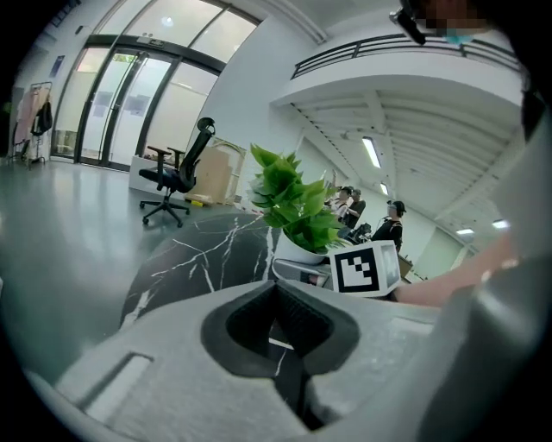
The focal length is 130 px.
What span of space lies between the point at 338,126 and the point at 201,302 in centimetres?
373.2

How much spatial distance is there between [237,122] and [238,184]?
51.81 inches

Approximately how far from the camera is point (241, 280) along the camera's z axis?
8.78 inches

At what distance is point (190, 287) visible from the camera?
16.1 cm

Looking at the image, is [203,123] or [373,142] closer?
[203,123]

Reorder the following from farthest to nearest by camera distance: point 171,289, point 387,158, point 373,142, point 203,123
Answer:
1. point 387,158
2. point 373,142
3. point 203,123
4. point 171,289

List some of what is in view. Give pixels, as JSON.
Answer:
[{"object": "railed balcony", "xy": [413, 47]}]

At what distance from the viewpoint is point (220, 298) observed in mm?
73

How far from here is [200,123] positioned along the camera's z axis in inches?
39.59

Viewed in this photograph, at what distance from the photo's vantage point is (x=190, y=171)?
1.196 metres

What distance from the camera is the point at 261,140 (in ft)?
8.704

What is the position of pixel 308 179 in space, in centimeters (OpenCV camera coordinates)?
(100.7, -123.4, 393.2)

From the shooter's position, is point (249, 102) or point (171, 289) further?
point (249, 102)

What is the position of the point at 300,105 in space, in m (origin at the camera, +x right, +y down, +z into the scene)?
(0.563, -2.633, 2.430)

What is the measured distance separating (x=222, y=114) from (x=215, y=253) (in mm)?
2900

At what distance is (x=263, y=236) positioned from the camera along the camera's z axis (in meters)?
0.423

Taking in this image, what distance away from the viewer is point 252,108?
7.316 feet

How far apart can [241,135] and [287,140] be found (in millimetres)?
1190
